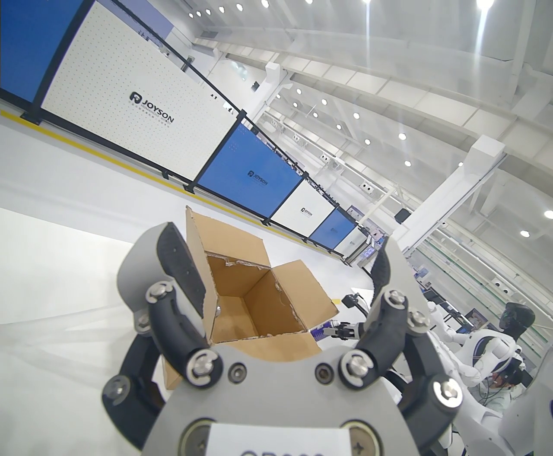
How far off is point 115,441 from whoever took this picture? Use centimetres.
The scene depth at point 115,441 is 27 centimetres.

How far off is point 109,176 from whoever took this picture? Use centimetres.
The scene depth at point 109,176 is 175 centimetres.

How far off is point 470,113 from whoever took this picture? Use centimetres.
The scene depth at point 470,113 is 670 centimetres.

How far off is point 301,14 from whoever took this picture? Use centimetres.
The scene depth at point 301,14 is 797 centimetres.

How far off is point 343,71 from whoever took this picture? Use centimetres.
The scene depth at point 343,71 is 909 centimetres.

